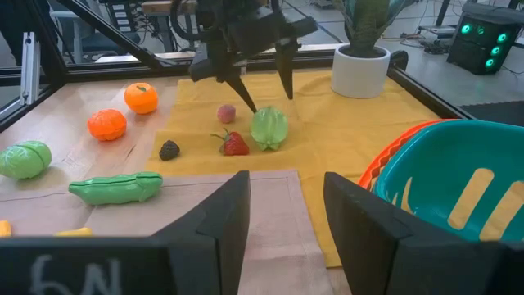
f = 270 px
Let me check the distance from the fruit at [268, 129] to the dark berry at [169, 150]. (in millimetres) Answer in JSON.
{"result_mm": 137}
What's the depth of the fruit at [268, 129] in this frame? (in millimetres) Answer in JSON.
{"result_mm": 369}
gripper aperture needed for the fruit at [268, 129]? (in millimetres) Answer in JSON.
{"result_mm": 55}
